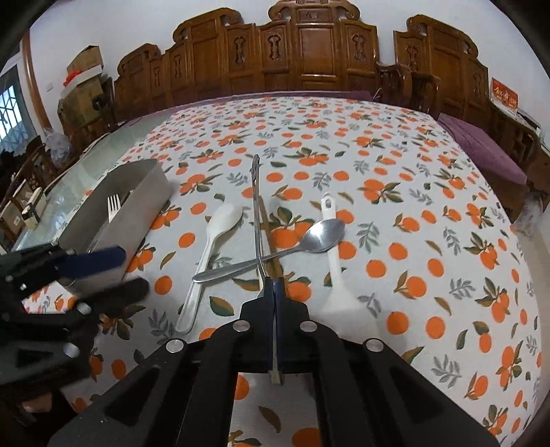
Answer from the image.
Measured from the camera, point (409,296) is 14.9 centimetres away.
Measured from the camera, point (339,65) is 85.8 centimetres away.
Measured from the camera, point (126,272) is 19.7 centimetres away.
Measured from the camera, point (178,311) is 16.6 centimetres away.
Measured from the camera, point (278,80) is 100.2 centimetres away.
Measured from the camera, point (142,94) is 120.5 centimetres away.
